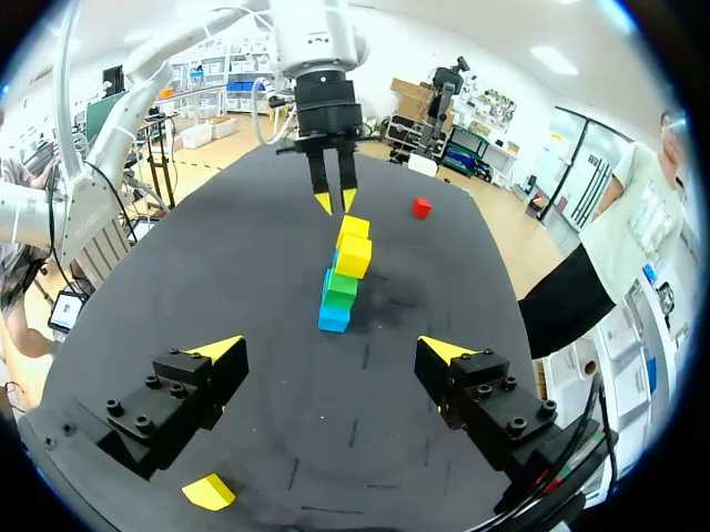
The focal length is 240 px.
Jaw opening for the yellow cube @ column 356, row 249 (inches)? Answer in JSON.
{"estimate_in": 1.2}
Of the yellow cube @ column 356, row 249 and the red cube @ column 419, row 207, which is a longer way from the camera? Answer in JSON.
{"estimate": "red cube"}
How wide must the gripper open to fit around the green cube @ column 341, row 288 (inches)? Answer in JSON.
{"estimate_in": 1.2}
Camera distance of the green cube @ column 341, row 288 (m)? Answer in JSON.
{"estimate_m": 0.233}
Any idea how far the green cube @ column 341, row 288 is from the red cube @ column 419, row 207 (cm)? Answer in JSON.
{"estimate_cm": 31.7}
